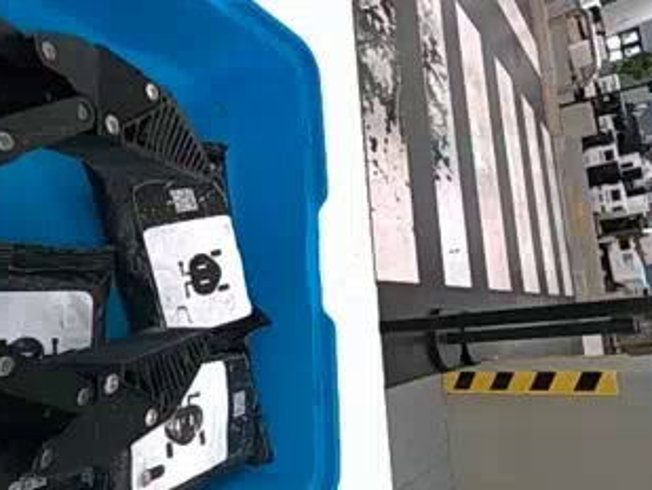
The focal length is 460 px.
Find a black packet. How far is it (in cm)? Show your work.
Position in the image: (165, 216)
Opposite edges: (118, 252), (232, 231)
Size in pixels = sqrt((232 - 118)**2 + (252 - 231)**2) = 116 px
Real size ~ 6.6 cm
Distance from the camera = focal length * real size / size in pixels = 460 * 6.6 / 116 = 26.2 cm
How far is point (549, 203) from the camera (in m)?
5.353
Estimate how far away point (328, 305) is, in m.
0.432
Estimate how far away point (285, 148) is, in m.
0.335
